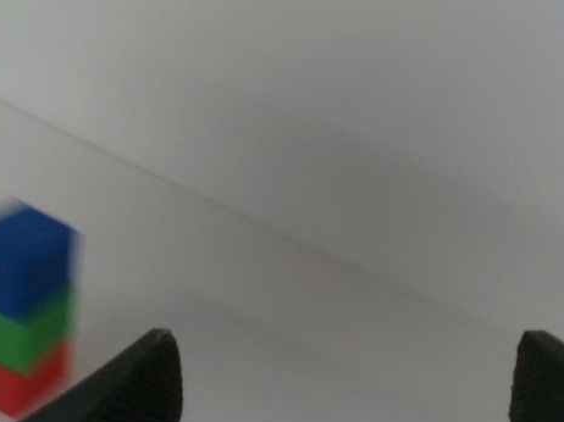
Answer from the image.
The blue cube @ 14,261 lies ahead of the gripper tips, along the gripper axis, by 0.193 metres.
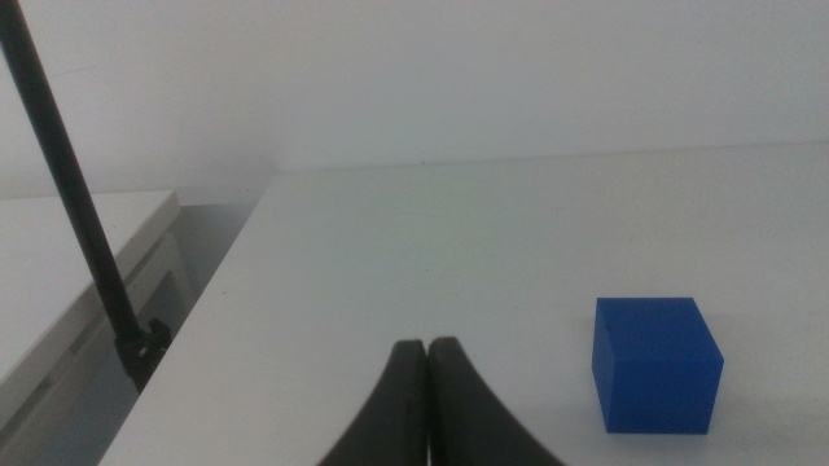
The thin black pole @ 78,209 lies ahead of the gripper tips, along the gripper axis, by 0.288 metres.
